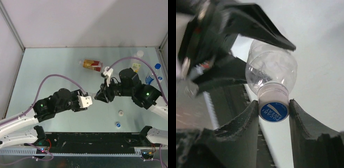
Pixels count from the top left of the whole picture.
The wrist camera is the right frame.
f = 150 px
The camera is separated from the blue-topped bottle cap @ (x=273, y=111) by 13.3 centimetres.
